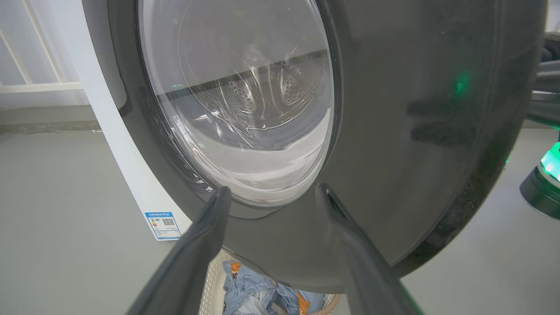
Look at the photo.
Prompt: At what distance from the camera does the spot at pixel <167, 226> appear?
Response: 53.9 centimeters.

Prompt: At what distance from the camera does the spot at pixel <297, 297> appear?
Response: 42.5 centimeters.

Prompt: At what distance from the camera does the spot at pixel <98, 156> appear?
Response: 94.3 centimeters.

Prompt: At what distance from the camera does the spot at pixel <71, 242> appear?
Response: 57.7 centimeters.

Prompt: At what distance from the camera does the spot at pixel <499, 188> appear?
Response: 79.1 centimeters.

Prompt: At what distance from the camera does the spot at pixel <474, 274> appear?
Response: 52.0 centimeters.

